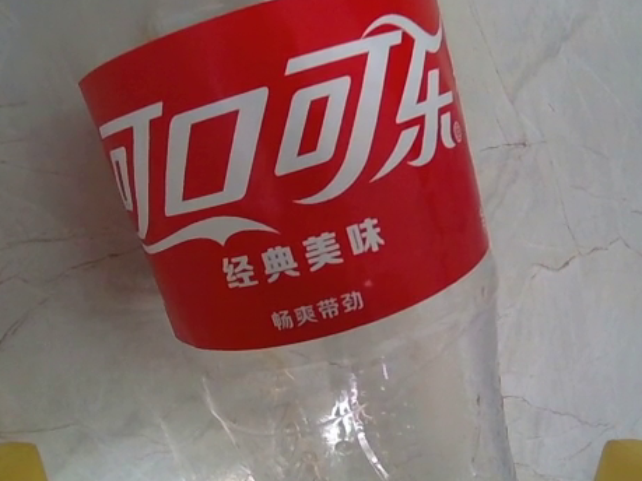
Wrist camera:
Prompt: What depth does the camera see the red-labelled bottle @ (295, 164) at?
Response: 7.3 centimetres.

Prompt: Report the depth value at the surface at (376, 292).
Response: 7.7 centimetres.

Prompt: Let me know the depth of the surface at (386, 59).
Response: 7.6 centimetres.

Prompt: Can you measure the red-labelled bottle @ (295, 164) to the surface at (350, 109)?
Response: 1.0 centimetres.

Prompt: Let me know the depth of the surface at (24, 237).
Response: 10.3 centimetres.

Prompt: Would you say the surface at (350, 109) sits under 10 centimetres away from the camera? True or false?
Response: True.

